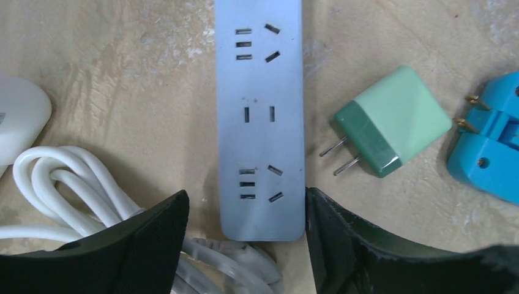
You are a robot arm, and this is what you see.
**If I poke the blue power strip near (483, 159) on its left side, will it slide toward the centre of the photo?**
no

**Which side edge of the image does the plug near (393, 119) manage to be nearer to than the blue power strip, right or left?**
left

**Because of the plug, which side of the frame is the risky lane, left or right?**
right

